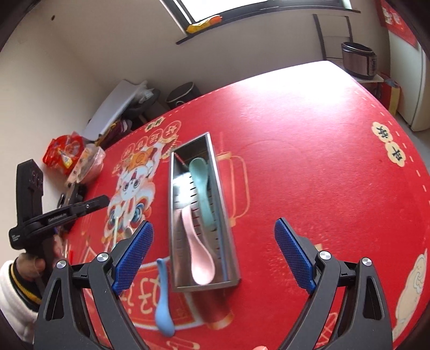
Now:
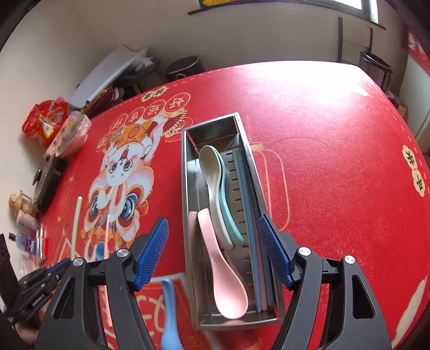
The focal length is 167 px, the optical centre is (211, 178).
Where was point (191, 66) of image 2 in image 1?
[188, 92]
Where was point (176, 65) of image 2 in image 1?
[175, 93]
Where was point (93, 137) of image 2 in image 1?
[108, 165]
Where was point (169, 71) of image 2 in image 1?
[169, 100]
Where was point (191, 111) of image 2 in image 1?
[181, 136]
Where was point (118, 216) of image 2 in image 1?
[130, 221]
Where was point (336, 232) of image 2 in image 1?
[293, 212]
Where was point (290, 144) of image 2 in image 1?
[252, 148]
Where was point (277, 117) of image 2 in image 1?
[244, 128]
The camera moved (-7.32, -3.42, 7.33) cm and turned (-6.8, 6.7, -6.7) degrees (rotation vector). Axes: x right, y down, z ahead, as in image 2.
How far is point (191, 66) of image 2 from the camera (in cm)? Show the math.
Same point in image 1: (188, 92)
Lens distortion: too large to triangulate
Depth ≈ 83.2 cm
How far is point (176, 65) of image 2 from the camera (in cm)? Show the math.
Same point in image 1: (175, 93)
Lens distortion: too large to triangulate
Depth ≈ 90.0 cm
